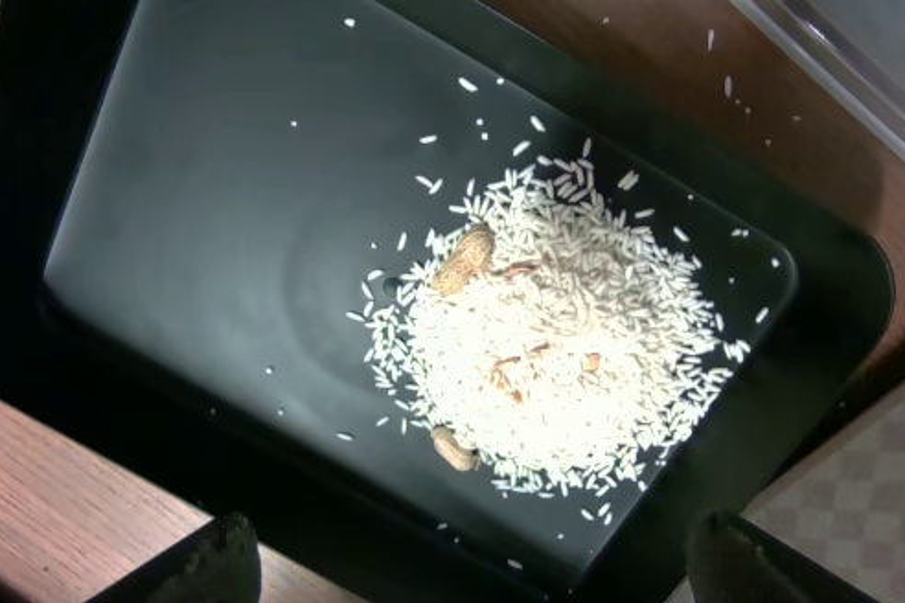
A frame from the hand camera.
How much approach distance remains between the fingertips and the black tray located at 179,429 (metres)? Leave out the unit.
0.120
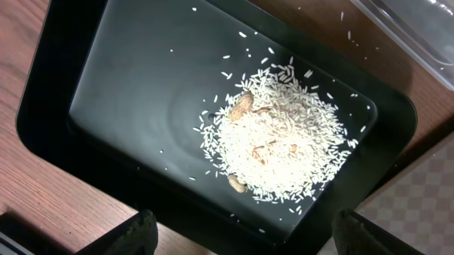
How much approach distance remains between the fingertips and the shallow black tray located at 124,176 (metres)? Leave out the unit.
0.119
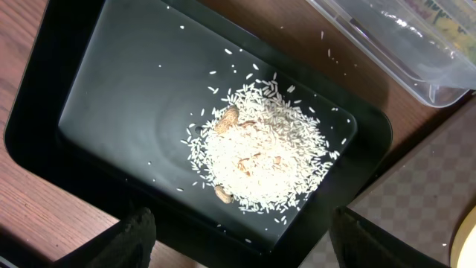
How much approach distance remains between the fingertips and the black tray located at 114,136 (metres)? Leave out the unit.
0.137
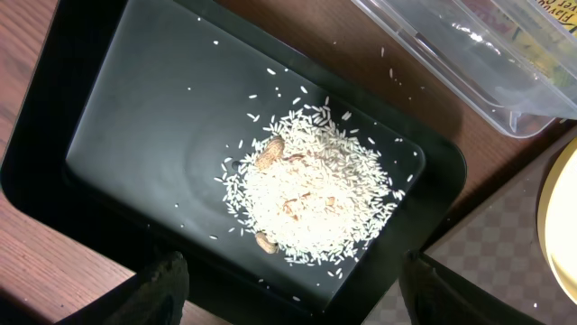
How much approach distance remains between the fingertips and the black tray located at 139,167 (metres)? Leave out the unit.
0.136
